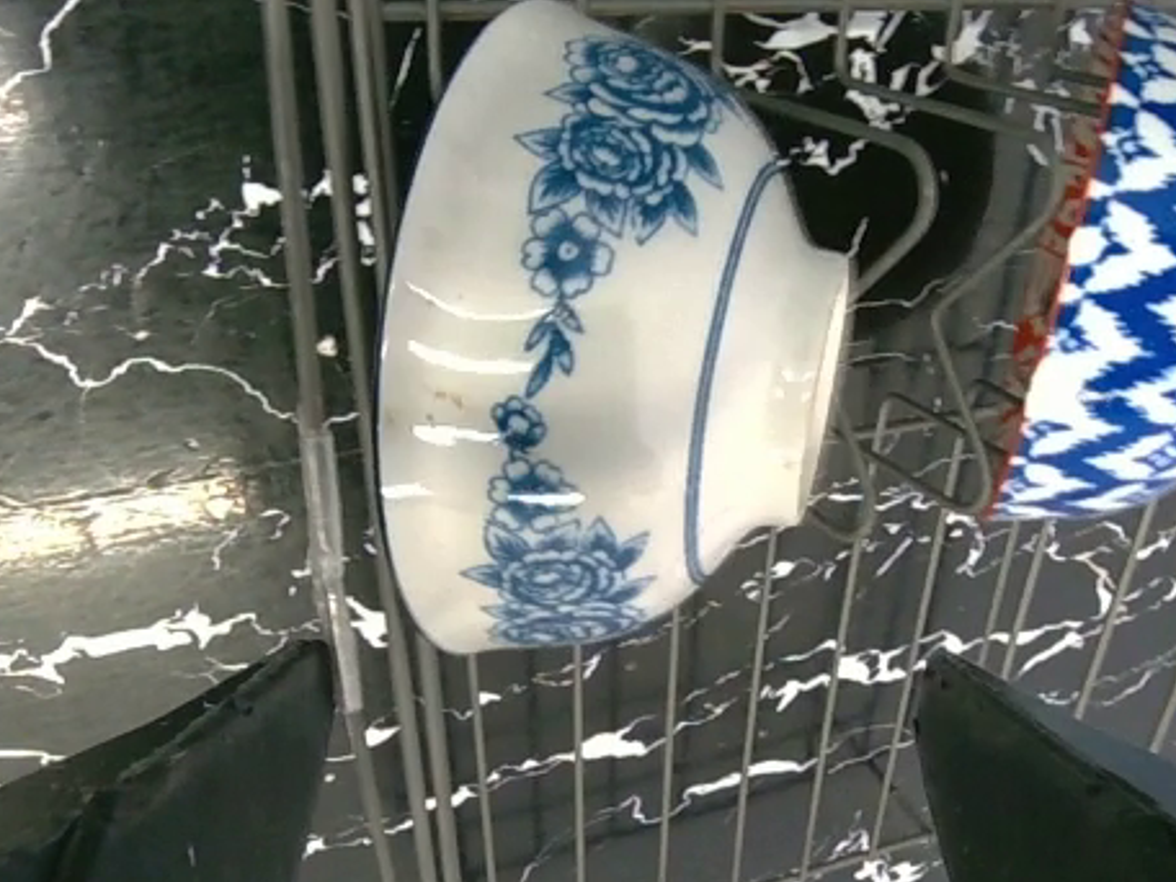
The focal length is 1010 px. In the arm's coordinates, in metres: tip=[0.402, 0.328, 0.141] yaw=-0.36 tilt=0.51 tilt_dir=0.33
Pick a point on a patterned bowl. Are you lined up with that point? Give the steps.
Patterned bowl: pixel (1169, 256)
Where the gripper would land: (580, 610)
Offset right in the image ≈ 0.115 m
Offset up in the image ≈ 0.042 m
Image right, in the arm's axes = (cos(yaw), sin(yaw)) = (cos(-0.36), sin(-0.36)) = (0.936, -0.352)
Image up, in the arm's axes = (-sin(yaw), cos(yaw)) = (0.352, 0.936)
Move = offset right · image right + offset up · image up = 0.115 · (0.936, -0.352) + 0.042 · (0.352, 0.936) = (0.122, -0.001) m
Target = tip + move = (0.402, 0.328) + (0.122, -0.001) = (0.524, 0.327) m
Distance to move = √(0.122² + (-0.001)²) = 0.122 m
Lined up (within 0.02 m)? 0.122 ≥ 0.02, so no
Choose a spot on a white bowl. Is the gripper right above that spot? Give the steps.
White bowl: pixel (612, 333)
Where the gripper would land: (580, 610)
Offset right in the image ≈ 0.006 m
Offset up in the image ≈ 0.045 m
Image right, in the arm's axes = (cos(yaw), sin(yaw)) = (cos(-0.36), sin(-0.36)) = (0.936, -0.352)
Image up, in the arm's axes = (-sin(yaw), cos(yaw)) = (0.352, 0.936)
Move = offset right · image right + offset up · image up = 0.006 · (0.936, -0.352) + 0.045 · (0.352, 0.936) = (0.021, 0.040) m
Target = tip + move = (0.402, 0.328) + (0.021, 0.040) = (0.423, 0.368) m
Distance to move = √(0.021² + 0.040²) = 0.045 m
Lined up (within 0.02 m)? 0.045 ≥ 0.02, so no
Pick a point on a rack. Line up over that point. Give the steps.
Rack: pixel (682, 718)
Where the gripper would land: (580, 610)
Offset right in the image ≈ 0.075 m
Offset up in the image ≈ -0.143 m
Image right, in the arm's axes = (cos(yaw), sin(yaw)) = (cos(-0.36), sin(-0.36)) = (0.936, -0.352)
Image up, in the arm's axes = (-sin(yaw), cos(yaw)) = (0.352, 0.936)
Move = offset right · image right + offset up · image up = 0.075 · (0.936, -0.352) + (-0.143) · (0.352, 0.936) = (0.020, -0.160) m
Target = tip + move = (0.402, 0.328) + (0.020, -0.160) = (0.422, 0.168) m
Distance to move = √(0.020² + (-0.160)²) = 0.161 m
Already lined up (within 0.02 m)? 0.161 ≥ 0.02, so no
